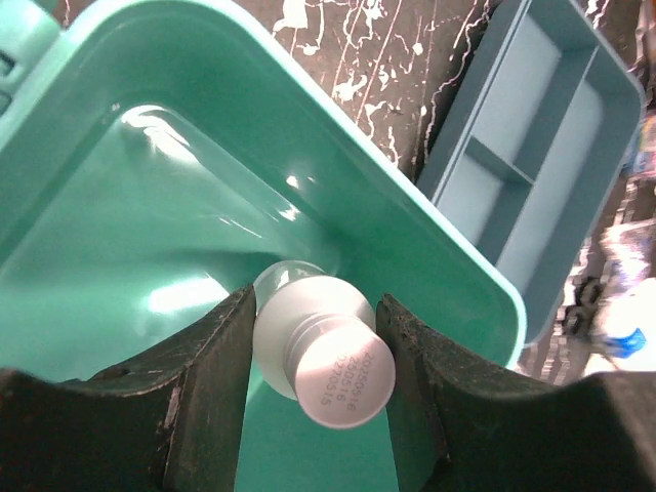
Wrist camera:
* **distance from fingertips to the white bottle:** 0.051 meters
